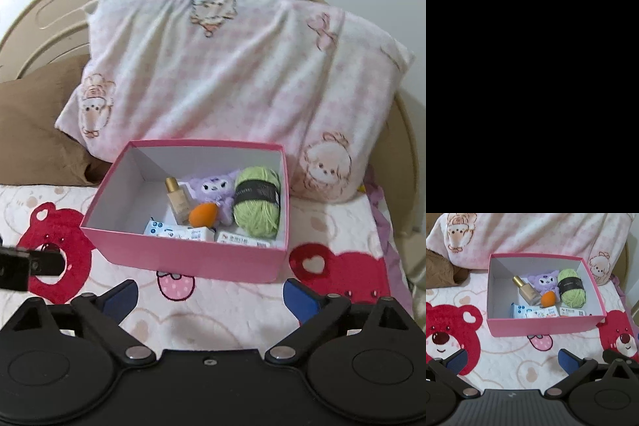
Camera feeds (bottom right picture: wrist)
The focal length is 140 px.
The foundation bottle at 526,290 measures 1.6 inches across.
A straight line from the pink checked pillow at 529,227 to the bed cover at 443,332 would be 15.4 inches long.
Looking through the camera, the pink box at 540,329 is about 13.5 inches away.
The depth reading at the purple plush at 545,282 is 16.3 inches.
